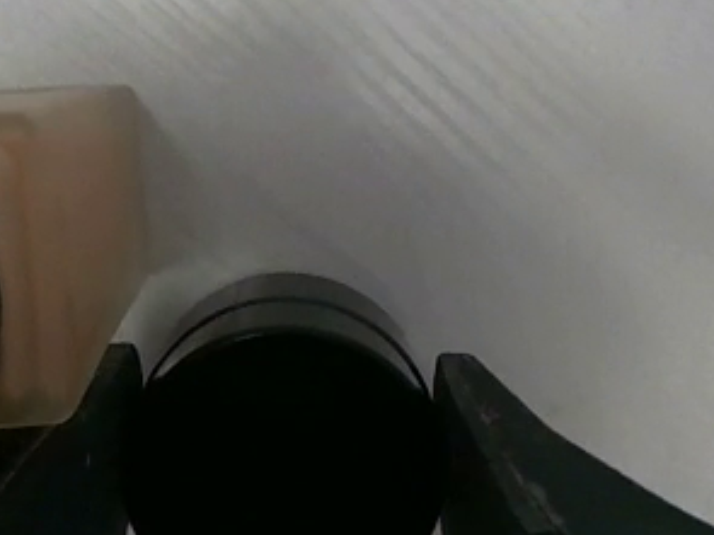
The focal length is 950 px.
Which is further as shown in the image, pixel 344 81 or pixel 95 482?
pixel 344 81

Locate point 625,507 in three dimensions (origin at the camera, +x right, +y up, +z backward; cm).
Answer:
(2.4, -2.1, -8.4)

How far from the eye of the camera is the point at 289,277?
5.95 inches

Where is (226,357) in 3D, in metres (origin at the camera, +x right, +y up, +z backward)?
(-0.017, -0.012, -0.122)

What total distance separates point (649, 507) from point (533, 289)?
0.256 ft

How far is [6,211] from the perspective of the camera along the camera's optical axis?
88 millimetres

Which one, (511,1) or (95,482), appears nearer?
(95,482)

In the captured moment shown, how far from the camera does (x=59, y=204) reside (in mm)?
96

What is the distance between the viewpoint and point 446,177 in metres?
0.153

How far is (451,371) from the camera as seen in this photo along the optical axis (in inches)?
5.21

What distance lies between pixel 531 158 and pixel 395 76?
26mm

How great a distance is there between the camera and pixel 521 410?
4.55 inches

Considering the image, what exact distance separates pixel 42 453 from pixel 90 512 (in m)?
0.015

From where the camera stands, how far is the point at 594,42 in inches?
5.93

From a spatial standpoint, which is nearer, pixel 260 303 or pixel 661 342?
pixel 260 303

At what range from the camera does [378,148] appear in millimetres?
151

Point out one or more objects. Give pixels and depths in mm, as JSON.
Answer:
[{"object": "tan bottle", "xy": [20, 240], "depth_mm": 89}, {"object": "round black cap", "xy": [286, 468], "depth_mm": 125}]

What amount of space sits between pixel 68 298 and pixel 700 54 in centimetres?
10.8
